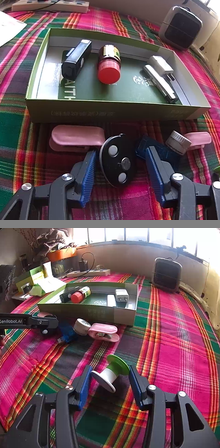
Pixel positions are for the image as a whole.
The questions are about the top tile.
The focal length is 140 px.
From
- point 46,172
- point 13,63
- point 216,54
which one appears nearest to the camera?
point 46,172

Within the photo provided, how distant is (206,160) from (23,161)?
0.229m

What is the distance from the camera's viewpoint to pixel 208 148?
0.174 m

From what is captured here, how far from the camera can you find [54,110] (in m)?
0.113

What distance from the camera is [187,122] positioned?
0.626ft

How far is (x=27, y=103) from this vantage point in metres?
0.099

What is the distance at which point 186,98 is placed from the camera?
0.737 ft

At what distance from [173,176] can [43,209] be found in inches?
4.10

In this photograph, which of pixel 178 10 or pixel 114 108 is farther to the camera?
pixel 178 10

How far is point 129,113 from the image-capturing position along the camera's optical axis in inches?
5.54

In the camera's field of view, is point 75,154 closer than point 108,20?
Yes

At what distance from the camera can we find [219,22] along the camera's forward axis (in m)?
0.385

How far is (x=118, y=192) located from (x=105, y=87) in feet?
0.411

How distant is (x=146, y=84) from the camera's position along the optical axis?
209 millimetres

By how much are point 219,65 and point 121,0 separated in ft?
1.661

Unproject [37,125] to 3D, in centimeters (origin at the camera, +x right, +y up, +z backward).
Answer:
(-7.3, -1.5, -12.6)

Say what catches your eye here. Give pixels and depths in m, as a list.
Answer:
- grey speaker-like box (181, 27): 0.326 m
- pink clip (75, 139): 0.107 m
- green cardboard box (112, 113): 0.134 m
- red-capped bottle (108, 66): 0.162 m
- white charger (161, 64): 0.223 m
- black three-button remote (118, 163): 0.109 m

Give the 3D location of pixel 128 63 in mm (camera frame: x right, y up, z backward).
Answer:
(32, 81, -231)
